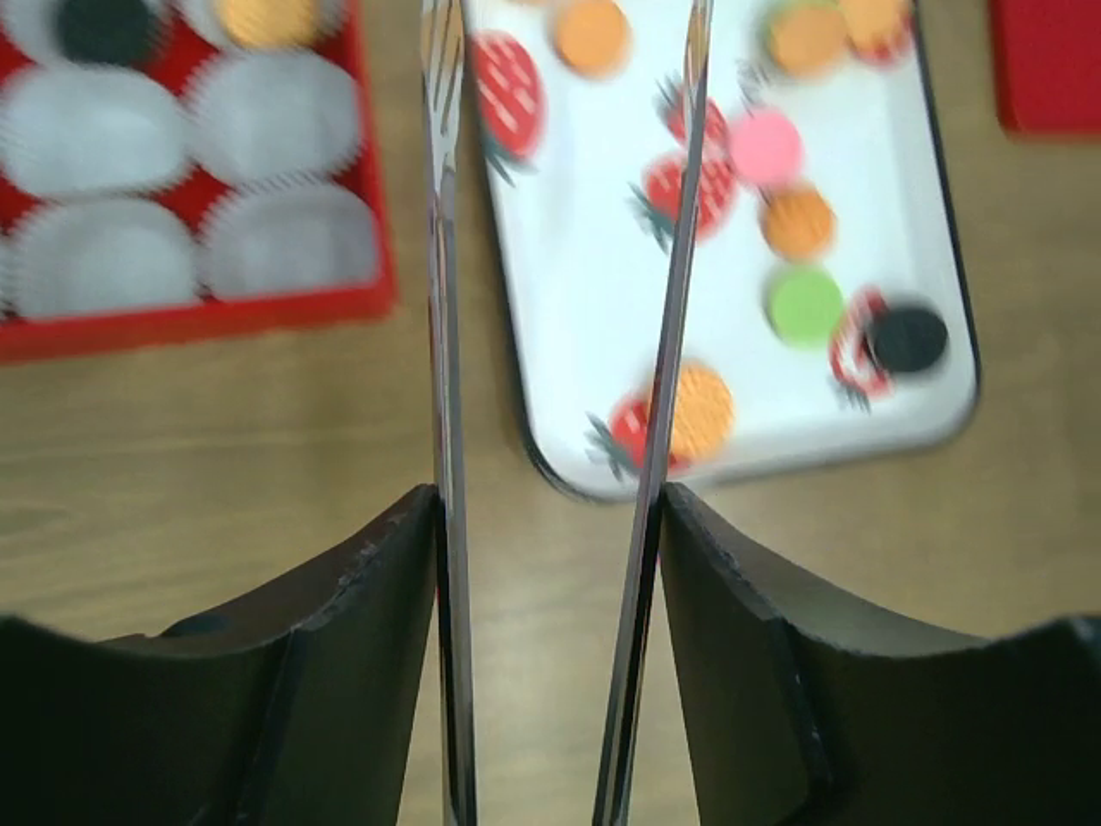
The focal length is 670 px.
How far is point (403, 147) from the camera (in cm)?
35.0
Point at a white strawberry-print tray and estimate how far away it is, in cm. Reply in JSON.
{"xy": [582, 154], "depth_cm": 36.3}
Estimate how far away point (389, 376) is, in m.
0.344
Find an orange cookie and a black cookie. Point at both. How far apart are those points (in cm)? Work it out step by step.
Orange cookie: pixel (800, 222), depth ≈ 37.8 cm
Black cookie: pixel (112, 33), depth ≈ 31.5 cm
Gap across the image ≈ 35.5 cm
Depth gap = 37.8 − 31.5 = 6.3 cm
Distance = √(gap across the image² + depth gap²) = √(35.5² + 6.3²) = 36.1 cm
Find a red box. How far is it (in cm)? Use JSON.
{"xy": [97, 334], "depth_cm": 28.7}
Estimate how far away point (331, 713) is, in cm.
7.8
